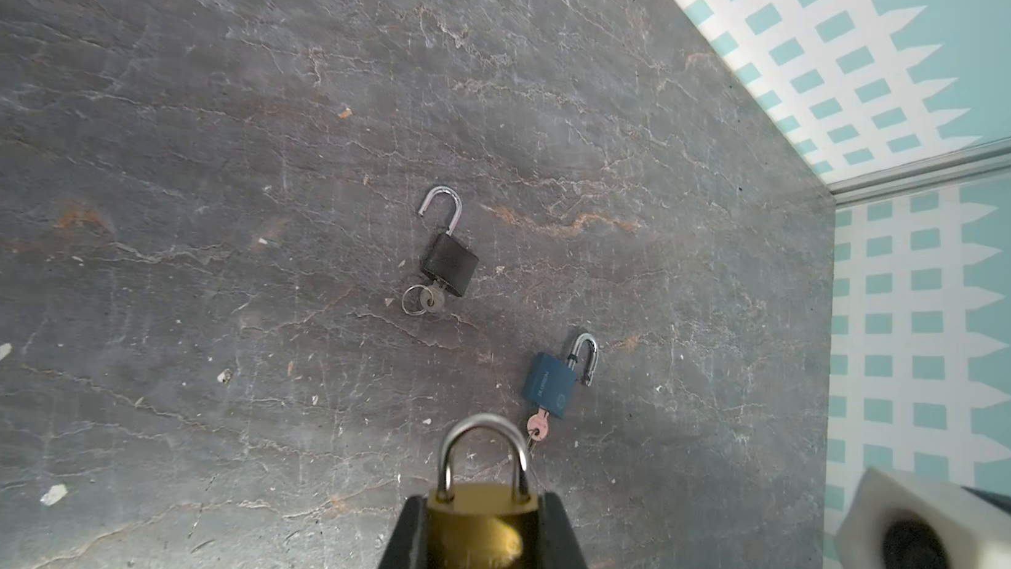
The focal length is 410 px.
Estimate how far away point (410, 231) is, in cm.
27.2
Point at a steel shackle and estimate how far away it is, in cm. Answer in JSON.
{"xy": [440, 189], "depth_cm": 28.4}
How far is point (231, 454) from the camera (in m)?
0.208
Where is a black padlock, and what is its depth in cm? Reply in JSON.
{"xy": [449, 263], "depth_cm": 27.4}
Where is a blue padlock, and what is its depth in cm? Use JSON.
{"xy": [551, 379], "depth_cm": 30.4}
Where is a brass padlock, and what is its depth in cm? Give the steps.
Position in the image: (482, 518)
Edges: (427, 518), (536, 518)
Size in the image = 536 - 427 = 109 px
True size ≈ 2.2 cm
Distance from the camera = focal length * true size / size in the image = 410 * 2.2 / 109 = 8.3 cm
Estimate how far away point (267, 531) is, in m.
0.213
